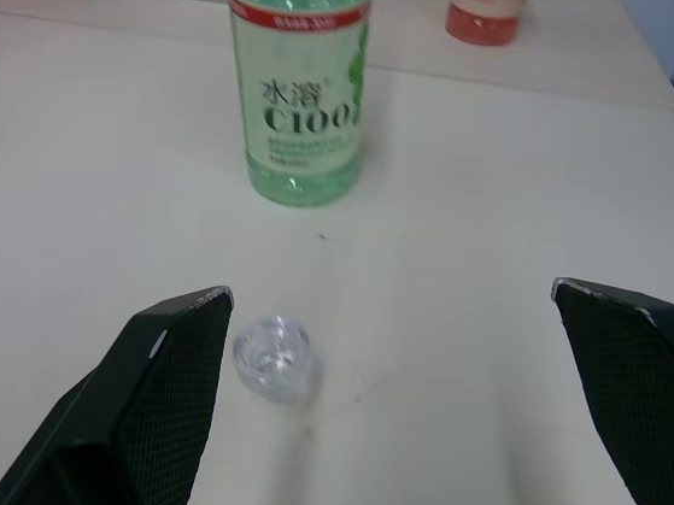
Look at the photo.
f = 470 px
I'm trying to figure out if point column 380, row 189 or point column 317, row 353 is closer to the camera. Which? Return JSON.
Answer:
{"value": "point column 317, row 353"}
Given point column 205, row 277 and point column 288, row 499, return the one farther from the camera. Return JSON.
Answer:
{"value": "point column 205, row 277"}
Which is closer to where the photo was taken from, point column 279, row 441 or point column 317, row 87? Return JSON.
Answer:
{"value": "point column 279, row 441"}
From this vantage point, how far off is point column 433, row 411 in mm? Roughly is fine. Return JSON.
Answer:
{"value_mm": 179}
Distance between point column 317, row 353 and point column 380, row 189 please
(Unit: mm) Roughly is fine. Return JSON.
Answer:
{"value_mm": 111}
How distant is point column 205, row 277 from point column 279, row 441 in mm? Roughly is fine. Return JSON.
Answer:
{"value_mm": 84}
